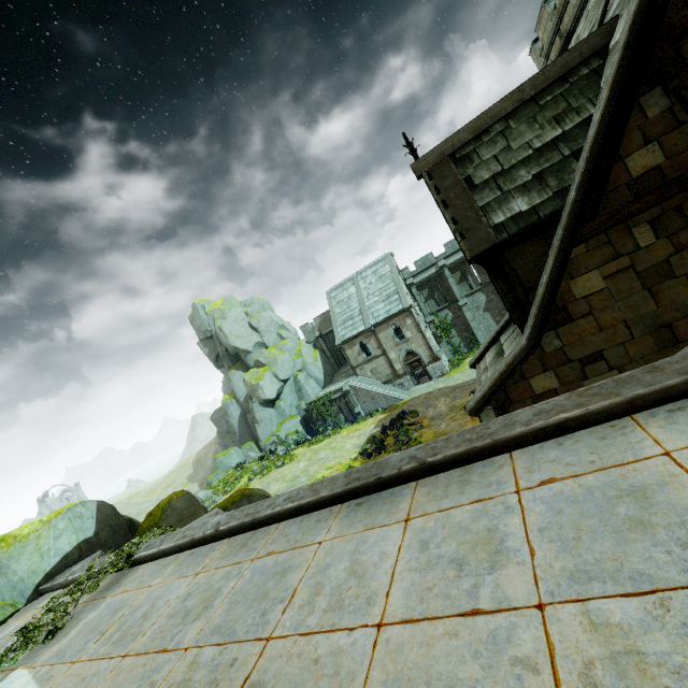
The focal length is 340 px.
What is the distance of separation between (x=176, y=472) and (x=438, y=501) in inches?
3132

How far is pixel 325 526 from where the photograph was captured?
16.2ft

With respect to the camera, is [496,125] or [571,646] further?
[496,125]

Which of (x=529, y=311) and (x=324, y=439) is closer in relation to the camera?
(x=529, y=311)

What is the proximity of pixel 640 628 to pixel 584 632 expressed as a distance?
11.5 inches

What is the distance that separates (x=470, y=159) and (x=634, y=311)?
5308mm

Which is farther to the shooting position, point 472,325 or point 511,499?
point 472,325

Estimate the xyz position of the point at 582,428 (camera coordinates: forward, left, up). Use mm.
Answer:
(3883, -2688, -953)

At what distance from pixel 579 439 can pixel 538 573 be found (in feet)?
5.97

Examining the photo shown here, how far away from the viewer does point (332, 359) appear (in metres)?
42.1

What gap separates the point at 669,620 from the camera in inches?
75.9

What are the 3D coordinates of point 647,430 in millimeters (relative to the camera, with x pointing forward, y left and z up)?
(3410, -3011, -858)

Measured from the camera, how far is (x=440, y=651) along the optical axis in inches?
95.4

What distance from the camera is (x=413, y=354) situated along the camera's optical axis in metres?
34.0

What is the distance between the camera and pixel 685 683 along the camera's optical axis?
1673 mm

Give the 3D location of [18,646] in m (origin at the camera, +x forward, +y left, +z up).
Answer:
(6.31, 5.96, -5.55)

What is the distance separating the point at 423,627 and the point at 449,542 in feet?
2.82

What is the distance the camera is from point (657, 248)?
6.80 m

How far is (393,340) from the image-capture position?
3434 cm

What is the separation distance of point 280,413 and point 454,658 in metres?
37.0

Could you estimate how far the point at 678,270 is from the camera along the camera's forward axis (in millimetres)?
6762

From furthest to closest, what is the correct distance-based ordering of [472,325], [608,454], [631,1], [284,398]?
1. [284,398]
2. [472,325]
3. [631,1]
4. [608,454]

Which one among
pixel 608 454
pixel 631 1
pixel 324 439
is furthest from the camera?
pixel 324 439
